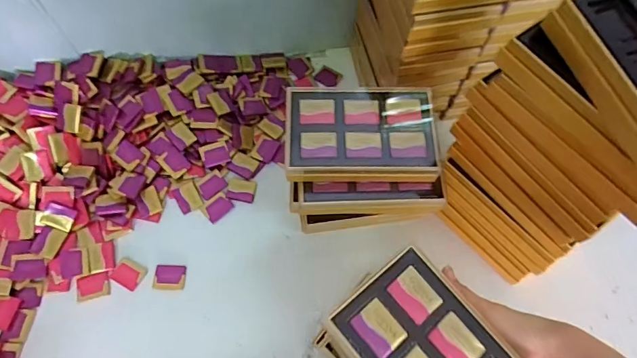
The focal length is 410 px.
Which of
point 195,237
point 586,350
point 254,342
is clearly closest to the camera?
point 586,350

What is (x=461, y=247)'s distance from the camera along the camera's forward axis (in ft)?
1.911

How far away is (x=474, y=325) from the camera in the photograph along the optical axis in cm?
34.5

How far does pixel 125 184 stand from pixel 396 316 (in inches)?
16.81

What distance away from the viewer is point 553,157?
1.214ft

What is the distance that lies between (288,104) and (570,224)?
0.315m

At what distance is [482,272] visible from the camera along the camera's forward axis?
0.580 metres

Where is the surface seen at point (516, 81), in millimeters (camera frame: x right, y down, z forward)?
(170, -84, 356)

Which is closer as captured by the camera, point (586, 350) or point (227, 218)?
point (586, 350)

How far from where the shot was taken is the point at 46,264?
0.555 m

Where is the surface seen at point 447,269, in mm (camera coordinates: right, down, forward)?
(119, 84, 384)

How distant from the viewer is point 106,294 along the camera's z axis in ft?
1.805

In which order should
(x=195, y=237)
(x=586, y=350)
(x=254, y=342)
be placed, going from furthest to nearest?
(x=195, y=237) → (x=254, y=342) → (x=586, y=350)

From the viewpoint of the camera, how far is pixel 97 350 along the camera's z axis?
0.527 metres

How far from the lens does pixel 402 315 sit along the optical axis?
34.5 centimetres

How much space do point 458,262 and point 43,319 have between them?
56.2 centimetres

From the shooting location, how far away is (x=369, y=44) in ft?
2.031

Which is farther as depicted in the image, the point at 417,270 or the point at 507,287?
the point at 507,287

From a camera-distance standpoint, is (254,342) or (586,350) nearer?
(586,350)

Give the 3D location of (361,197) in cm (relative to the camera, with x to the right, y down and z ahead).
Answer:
(4.9, 2.1, 47.5)

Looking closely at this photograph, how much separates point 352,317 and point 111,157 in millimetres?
438

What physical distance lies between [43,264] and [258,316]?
0.979 ft

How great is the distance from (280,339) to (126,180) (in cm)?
30.7
